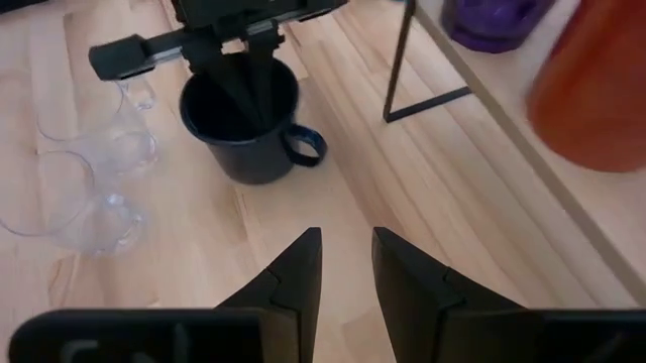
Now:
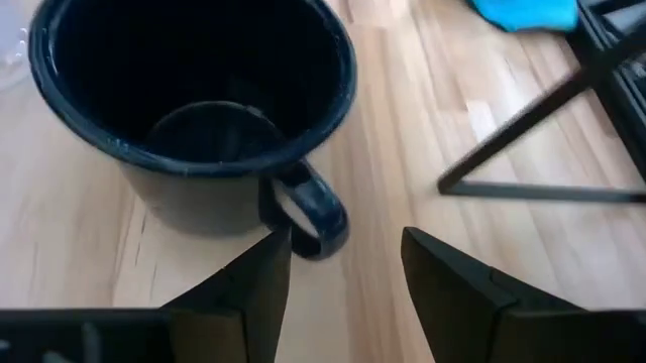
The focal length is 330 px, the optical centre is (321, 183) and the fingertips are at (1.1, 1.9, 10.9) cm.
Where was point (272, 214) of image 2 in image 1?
[295, 156]
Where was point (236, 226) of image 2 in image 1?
[281, 170]
